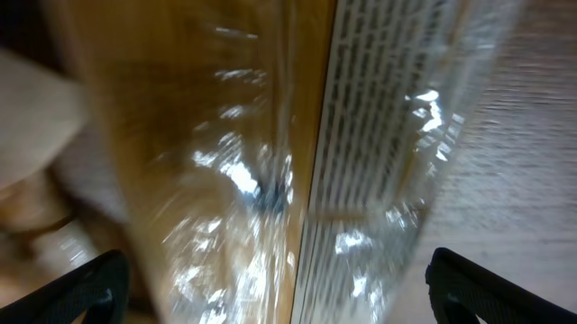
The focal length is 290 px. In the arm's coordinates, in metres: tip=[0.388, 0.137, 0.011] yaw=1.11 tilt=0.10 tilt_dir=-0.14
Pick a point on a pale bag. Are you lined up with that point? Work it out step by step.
Pale bag: at (32, 121)
Where the gripper would land: (286, 224)
Error right in the picture ≈ -0.076 m
Error up in the picture ≈ 0.043 m
Picture right, in the arm's axes = (cos(yaw), sin(yaw)) = (cos(1.11), sin(1.11)) = (0.445, 0.896)
Picture up, in the arm's axes = (-sin(yaw), cos(yaw)) = (-0.896, 0.445)
Move = error right × picture right + error up × picture up = -0.076 × (0.445, 0.896) + 0.043 × (-0.896, 0.445) = (-0.072, -0.049) m
Goal = tip + move = (0.388, 0.137) + (-0.072, -0.049) = (0.316, 0.088) m
Length of the move = √((-0.072)² + (-0.049)²) = 0.087 m
Lined up (within 0.02 m)? 0.087 ≥ 0.02, so no
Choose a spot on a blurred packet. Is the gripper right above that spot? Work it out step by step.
Blurred packet: at (271, 162)
Where the gripper would land: (286, 224)
Error right in the picture ≈ -0.005 m
Error up in the picture ≈ 0.028 m
Picture right, in the arm's axes = (cos(yaw), sin(yaw)) = (cos(1.11), sin(1.11)) = (0.445, 0.896)
Picture up, in the arm's axes = (-sin(yaw), cos(yaw)) = (-0.896, 0.445)
Move = error right × picture right + error up × picture up = -0.005 × (0.445, 0.896) + 0.028 × (-0.896, 0.445) = (-0.027, 0.008) m
Goal = tip + move = (0.388, 0.137) + (-0.027, 0.008) = (0.361, 0.145) m
Length of the move = √((-0.027)² + 0.008²) = 0.028 m
Lined up (within 0.02 m)? 0.028 ≥ 0.02, so no
